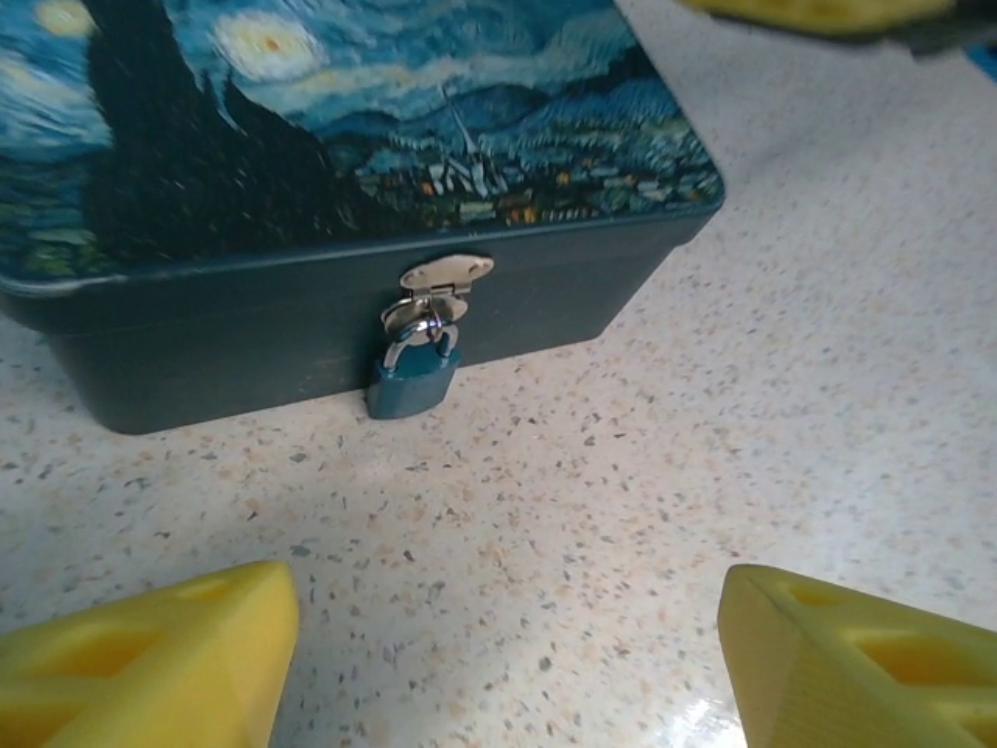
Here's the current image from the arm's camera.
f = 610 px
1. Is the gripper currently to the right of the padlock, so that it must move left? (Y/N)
Y
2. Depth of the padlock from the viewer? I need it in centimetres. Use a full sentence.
The padlock sits 16.8 centimetres from the camera.
